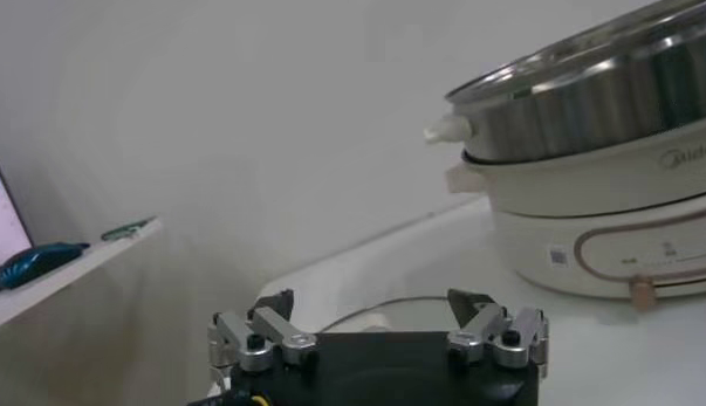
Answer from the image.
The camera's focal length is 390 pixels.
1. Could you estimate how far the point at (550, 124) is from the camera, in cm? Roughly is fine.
31 cm
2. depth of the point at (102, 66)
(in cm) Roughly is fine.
70 cm
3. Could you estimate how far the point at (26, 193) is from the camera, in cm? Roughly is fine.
76 cm
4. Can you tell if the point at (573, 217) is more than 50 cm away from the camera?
no
